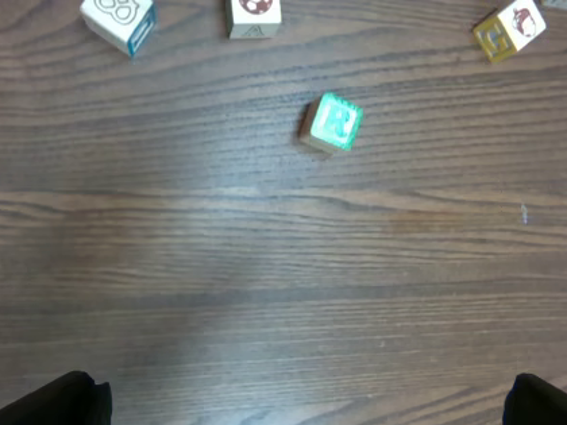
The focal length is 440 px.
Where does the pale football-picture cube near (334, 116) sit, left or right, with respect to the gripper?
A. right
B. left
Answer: A
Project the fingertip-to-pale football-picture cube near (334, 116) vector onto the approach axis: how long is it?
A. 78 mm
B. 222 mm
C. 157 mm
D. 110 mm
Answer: B
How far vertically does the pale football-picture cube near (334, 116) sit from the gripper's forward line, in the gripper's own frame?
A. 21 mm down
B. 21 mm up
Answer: B
